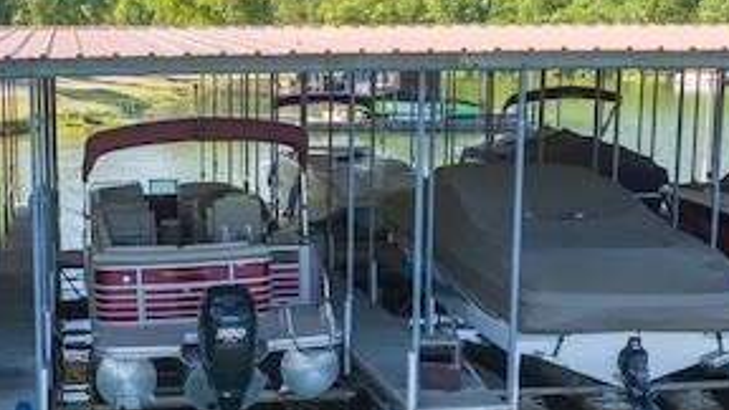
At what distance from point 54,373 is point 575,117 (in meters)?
36.1

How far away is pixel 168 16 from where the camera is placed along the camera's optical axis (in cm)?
6152

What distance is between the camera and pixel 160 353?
8.36 meters

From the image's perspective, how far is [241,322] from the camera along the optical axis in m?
7.90

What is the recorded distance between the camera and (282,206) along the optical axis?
55.5 ft

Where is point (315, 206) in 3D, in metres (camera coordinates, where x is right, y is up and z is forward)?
(-0.69, -0.02, 15.32)

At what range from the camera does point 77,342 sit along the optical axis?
10798 mm

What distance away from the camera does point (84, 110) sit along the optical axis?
45.9 m

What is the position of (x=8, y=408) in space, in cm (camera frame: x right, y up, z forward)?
(-263, -151, 793)

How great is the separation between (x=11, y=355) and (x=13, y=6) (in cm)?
5168

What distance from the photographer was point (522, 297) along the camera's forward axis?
886 cm

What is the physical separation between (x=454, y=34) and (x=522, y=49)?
10.3 ft

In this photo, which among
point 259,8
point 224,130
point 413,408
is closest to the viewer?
point 413,408

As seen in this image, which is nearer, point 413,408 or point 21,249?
point 413,408

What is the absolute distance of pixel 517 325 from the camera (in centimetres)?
887

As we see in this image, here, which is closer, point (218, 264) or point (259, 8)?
point (218, 264)

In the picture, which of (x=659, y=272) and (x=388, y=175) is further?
(x=388, y=175)

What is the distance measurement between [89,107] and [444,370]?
40086 mm

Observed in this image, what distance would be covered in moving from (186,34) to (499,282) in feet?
15.7

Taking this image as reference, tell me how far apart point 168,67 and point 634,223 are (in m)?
4.91

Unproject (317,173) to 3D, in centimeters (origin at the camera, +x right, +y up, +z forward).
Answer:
(-69, 46, 1627)

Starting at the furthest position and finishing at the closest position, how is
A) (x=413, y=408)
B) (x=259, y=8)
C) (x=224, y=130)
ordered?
(x=259, y=8) > (x=224, y=130) > (x=413, y=408)

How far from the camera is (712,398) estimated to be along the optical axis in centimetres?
1045
